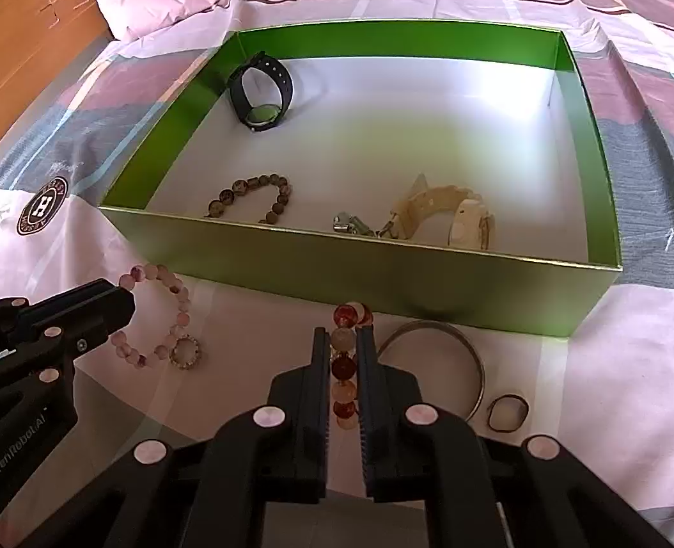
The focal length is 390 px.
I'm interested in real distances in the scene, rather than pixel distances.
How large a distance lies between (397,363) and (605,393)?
0.115m

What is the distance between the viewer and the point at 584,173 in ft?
0.590

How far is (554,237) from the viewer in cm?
21.5

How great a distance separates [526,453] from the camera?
6.8 cm

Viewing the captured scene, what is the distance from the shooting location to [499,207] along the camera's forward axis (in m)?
0.234

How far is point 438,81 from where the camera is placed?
11.19 inches

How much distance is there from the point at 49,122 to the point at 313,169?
1.507 ft

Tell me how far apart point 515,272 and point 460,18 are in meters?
0.377

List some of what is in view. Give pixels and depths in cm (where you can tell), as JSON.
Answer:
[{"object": "small dark ring", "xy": [509, 411]}, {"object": "pink bead bracelet", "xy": [154, 319]}, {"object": "metal bangle", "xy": [454, 354]}, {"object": "green open box", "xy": [352, 264], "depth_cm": 17.5}, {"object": "small beaded ring", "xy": [186, 354]}]

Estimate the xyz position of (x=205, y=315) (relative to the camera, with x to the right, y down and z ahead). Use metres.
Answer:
(-0.082, 0.027, 0.237)

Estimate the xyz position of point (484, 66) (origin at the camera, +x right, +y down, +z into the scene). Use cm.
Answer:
(11.5, -15.8, 26.0)

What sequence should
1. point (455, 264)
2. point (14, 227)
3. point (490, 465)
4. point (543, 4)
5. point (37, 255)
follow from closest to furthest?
1. point (490, 465)
2. point (455, 264)
3. point (37, 255)
4. point (14, 227)
5. point (543, 4)

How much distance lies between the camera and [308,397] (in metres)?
0.092

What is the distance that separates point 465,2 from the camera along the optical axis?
39.2cm

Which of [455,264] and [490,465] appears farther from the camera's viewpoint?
[455,264]

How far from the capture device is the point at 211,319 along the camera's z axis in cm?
23.5

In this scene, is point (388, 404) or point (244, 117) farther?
point (244, 117)

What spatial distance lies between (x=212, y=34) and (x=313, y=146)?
13.51 inches
